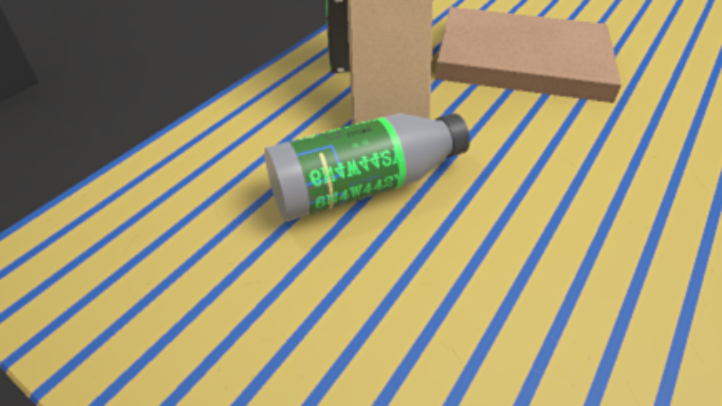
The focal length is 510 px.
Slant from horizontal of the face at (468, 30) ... 0 deg
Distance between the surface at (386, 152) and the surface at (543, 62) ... 20.7 cm
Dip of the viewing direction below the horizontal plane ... 47 deg
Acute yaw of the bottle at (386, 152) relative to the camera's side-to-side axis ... 23 deg
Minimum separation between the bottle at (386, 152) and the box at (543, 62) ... 9.1 cm
